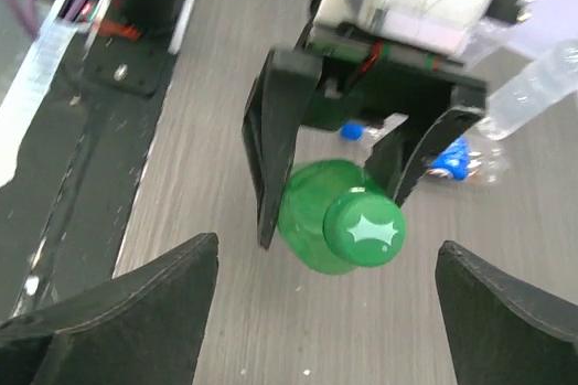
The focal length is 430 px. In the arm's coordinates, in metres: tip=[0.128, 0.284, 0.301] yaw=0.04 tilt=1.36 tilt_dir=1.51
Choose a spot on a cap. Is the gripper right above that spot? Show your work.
Cap: pixel (364, 223)
Spot straight below the gripper: (189, 344)
Offset right in the image ≈ 0.019 m
Offset up in the image ≈ 0.014 m
Image right, in the arm's axes = (cos(yaw), sin(yaw)) = (cos(0.04), sin(0.04)) = (0.999, 0.040)
Image up, in the arm's axes = (-sin(yaw), cos(yaw)) = (-0.040, 0.999)
Move = offset right · image right + offset up · image up = 0.019 · (0.999, 0.040) + 0.014 · (-0.040, 0.999) = (0.018, 0.015) m
Target = tip + move = (0.128, 0.284) + (0.018, 0.015) = (0.146, 0.299) m
Length of the move = √(0.018² + 0.015²) = 0.023 m
Lined up (within 0.02 m)? 0.023 ≥ 0.02, so no
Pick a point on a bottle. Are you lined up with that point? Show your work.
Bottle: pixel (339, 222)
Spot straight below the gripper: (189, 344)
Offset right in the image ≈ 0.011 m
Offset up in the image ≈ 0.016 m
Image right, in the arm's axes = (cos(yaw), sin(yaw)) = (cos(0.04), sin(0.04)) = (0.999, 0.040)
Image up, in the arm's axes = (-sin(yaw), cos(yaw)) = (-0.040, 0.999)
Move = offset right · image right + offset up · image up = 0.011 · (0.999, 0.040) + 0.016 · (-0.040, 0.999) = (0.010, 0.016) m
Target = tip + move = (0.128, 0.284) + (0.010, 0.016) = (0.138, 0.300) m
Length of the move = √(0.010² + 0.016²) = 0.019 m
Lined up (within 0.02 m)? 0.019 < 0.02, so yes
